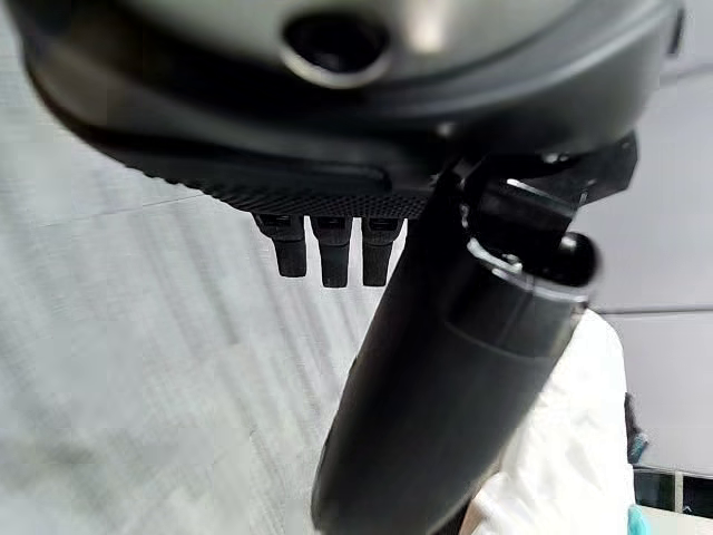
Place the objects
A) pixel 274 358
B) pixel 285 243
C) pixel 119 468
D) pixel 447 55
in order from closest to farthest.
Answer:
pixel 447 55, pixel 285 243, pixel 119 468, pixel 274 358

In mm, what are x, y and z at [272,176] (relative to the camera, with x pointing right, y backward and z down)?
(-19, -64, -20)

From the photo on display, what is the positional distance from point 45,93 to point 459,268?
84 mm

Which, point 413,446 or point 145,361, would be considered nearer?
point 413,446

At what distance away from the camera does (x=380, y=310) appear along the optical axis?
71 mm

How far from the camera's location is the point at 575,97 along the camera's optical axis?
0.166 ft

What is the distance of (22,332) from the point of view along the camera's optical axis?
48.2cm

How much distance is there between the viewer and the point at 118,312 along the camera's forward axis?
570mm

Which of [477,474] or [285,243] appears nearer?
[477,474]

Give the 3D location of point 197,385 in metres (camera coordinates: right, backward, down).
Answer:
(-0.339, -0.655, 0.202)

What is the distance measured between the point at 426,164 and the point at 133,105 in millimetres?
47

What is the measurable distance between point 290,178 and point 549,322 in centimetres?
5.2

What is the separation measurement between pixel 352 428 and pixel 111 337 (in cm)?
65.4

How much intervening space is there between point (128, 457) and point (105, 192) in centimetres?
44.6

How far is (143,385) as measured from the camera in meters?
0.589

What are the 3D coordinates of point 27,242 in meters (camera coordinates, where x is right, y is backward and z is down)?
(-0.507, -0.491, -0.056)

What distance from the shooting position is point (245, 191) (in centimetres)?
7.2

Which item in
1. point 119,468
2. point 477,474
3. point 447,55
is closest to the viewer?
point 447,55

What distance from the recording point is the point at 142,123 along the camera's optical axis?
5.3 cm

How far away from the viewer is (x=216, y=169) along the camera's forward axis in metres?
0.062

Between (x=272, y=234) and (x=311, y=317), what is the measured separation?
74.2 centimetres

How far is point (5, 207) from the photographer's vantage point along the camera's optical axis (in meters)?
0.475

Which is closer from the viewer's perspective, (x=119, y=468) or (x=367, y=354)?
(x=367, y=354)
